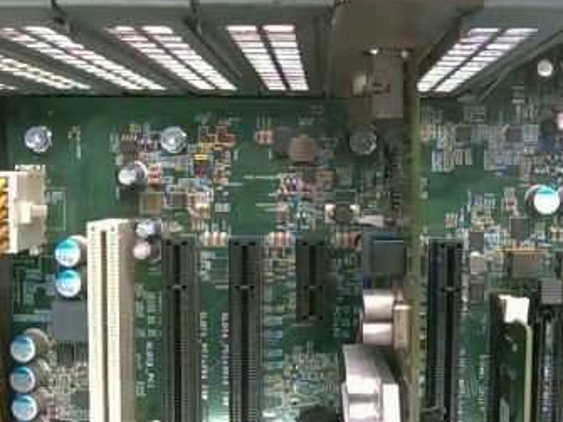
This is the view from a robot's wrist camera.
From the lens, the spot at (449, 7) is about 3.9 in away.
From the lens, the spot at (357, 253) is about 8.1 in away.
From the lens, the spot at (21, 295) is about 8.4 in away.
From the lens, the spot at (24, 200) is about 7.7 in away.
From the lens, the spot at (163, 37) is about 4.8 in away.
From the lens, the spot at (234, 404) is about 8.3 in away.
